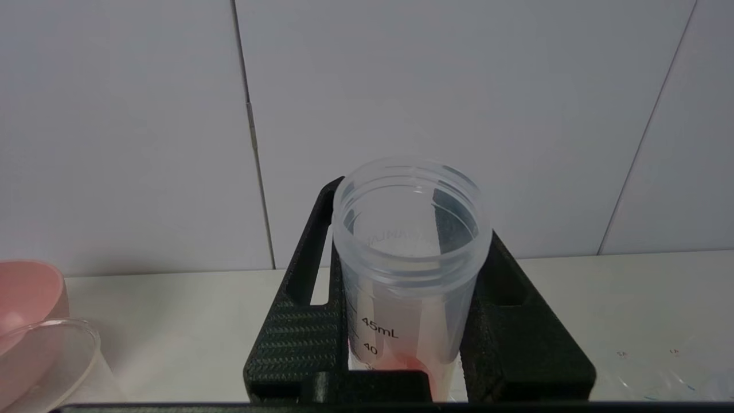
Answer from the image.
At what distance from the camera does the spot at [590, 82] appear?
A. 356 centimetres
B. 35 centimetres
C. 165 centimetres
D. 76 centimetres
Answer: B.
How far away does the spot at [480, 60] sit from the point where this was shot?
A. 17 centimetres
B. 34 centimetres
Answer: B.
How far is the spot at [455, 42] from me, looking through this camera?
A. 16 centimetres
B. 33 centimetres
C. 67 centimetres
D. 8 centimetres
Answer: B.
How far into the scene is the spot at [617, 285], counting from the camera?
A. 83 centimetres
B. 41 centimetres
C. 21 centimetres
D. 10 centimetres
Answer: B.
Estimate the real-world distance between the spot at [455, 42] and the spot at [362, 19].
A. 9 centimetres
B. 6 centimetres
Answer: A.
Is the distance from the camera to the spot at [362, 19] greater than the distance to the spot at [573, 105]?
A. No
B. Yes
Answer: A.
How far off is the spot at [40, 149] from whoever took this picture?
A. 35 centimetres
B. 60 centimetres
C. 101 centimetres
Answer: A.
